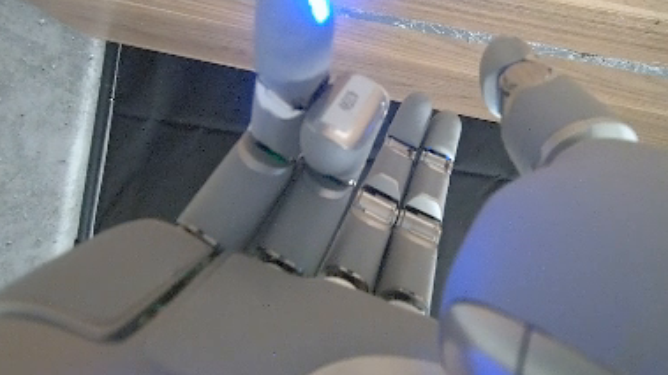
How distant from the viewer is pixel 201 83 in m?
0.65

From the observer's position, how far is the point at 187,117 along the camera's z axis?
66.0 cm

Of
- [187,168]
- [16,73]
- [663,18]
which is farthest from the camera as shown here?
[187,168]

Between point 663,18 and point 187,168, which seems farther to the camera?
point 187,168

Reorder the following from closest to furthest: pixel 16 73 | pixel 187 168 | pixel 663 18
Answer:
pixel 663 18, pixel 16 73, pixel 187 168

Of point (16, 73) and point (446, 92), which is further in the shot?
point (16, 73)

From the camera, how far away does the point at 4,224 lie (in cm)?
57.1

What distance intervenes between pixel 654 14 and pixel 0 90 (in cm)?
68.6

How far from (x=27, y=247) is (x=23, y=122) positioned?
0.569 ft

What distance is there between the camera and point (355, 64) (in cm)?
47.0

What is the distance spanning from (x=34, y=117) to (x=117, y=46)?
161 mm

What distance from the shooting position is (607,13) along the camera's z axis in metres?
0.25

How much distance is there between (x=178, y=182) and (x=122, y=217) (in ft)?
0.36

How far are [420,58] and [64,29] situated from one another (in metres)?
0.52

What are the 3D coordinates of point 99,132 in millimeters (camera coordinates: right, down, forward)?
(-378, -83, 676)

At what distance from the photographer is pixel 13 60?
532mm

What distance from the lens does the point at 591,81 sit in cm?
36.1

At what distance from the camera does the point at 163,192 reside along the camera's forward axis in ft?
2.21

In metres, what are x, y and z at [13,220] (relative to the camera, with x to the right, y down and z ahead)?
(-0.439, 0.043, 0.583)

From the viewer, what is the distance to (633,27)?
0.849ft

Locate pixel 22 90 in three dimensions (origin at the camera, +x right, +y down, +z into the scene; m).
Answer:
(-0.408, -0.118, 0.555)

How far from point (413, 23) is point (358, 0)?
5.1cm

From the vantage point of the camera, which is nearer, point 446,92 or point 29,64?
point 446,92
